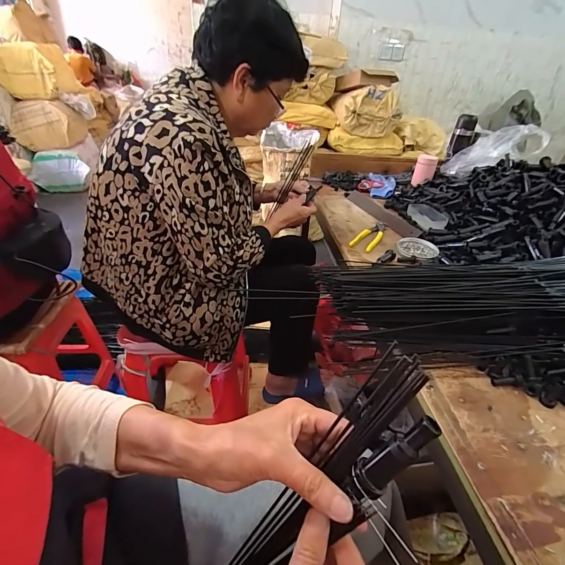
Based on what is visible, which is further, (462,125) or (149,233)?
(462,125)

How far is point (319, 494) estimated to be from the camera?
22.4cm

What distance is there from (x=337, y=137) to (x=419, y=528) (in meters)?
1.965

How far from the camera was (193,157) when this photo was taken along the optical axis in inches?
23.53

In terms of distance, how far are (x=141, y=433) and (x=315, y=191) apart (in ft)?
2.419

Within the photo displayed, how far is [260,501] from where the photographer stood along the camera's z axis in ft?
1.264

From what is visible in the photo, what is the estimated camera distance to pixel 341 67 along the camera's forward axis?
1.952 m

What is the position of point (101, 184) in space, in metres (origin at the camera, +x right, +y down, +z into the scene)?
(-0.368, -0.199, 0.672)

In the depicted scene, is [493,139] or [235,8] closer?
[235,8]

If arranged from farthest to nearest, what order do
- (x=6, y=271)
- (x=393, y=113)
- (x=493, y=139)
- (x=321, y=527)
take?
(x=393, y=113) → (x=493, y=139) → (x=6, y=271) → (x=321, y=527)

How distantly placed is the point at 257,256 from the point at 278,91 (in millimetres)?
347

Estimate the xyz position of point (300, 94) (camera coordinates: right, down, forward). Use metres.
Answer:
(0.109, -1.165, 2.049)

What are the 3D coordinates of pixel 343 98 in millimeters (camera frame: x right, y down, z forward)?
(353, -1072, 1923)

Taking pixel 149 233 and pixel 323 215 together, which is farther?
pixel 323 215

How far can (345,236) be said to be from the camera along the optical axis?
2.633 feet

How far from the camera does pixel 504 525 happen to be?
12.23 inches

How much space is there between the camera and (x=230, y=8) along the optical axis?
60.9 centimetres

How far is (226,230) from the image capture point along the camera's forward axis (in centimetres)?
67.4

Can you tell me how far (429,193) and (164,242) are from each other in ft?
2.425

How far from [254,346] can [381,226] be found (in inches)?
33.87

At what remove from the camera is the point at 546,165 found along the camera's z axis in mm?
838

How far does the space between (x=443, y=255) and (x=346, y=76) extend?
1.695 meters

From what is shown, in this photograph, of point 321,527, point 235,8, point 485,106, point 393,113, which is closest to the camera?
point 321,527
